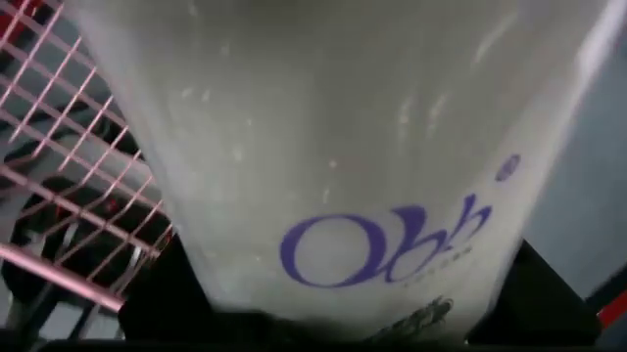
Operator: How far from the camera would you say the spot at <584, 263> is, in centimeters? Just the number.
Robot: 114.2
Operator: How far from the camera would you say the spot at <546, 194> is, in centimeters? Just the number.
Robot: 105.0
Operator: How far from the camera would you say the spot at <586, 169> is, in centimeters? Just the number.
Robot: 103.1
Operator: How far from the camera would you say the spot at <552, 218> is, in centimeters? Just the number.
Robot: 107.7
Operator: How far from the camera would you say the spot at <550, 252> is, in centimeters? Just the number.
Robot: 111.8
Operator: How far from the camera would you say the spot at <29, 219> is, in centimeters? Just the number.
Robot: 70.2
